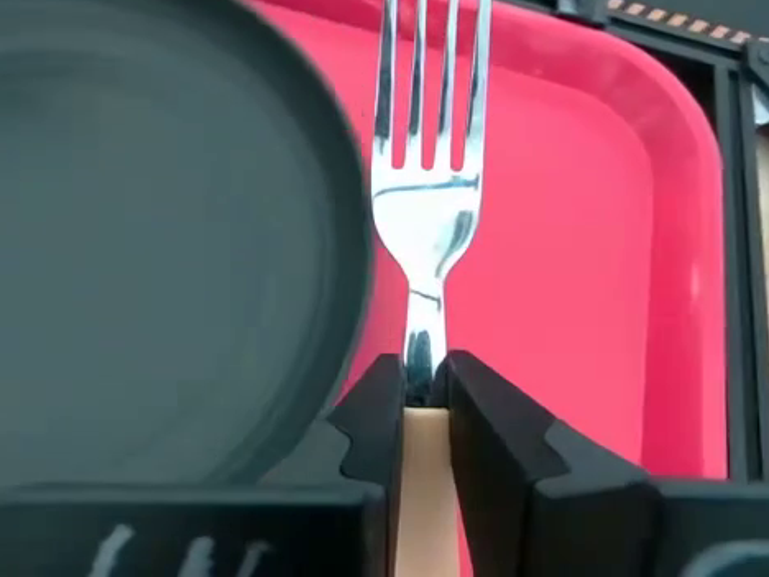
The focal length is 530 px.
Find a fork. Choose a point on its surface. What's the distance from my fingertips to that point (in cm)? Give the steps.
Where the fingertips would meet: pixel (415, 373), depth ≈ 10.9 cm
Fork: pixel (424, 199), depth ≈ 11.6 cm
Forward = object depth - fingertip depth = 11.6 - 10.9 = 0.7 cm
Right of the fingertips ≈ 0.3 cm
Down from the fingertips ≈ -3.7 cm
Straight-line distance = sqrt(forward^2 + right^2 + down^2) = sqrt(0.7^2 + 0.3^2 + (-3.7)^2) = 3.8 cm
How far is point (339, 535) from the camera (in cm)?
3.5
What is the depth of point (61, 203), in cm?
20.6
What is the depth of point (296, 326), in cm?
18.3
